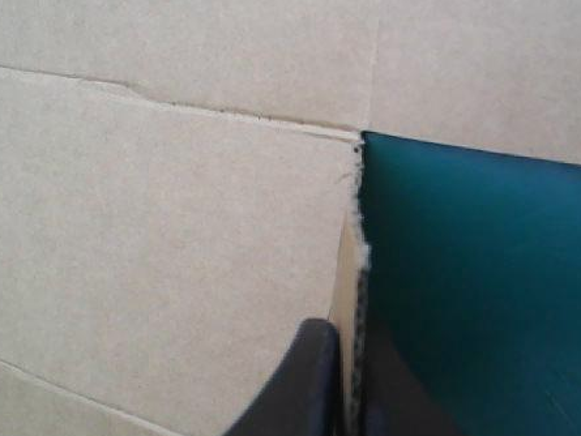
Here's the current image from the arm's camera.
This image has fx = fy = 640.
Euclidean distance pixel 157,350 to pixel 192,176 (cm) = 6.1
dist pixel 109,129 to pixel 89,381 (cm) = 9.1
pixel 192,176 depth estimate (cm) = 20.3
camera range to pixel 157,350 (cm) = 22.1
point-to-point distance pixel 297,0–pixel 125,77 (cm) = 6.7
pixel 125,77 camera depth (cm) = 21.0
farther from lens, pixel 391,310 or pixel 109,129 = pixel 109,129
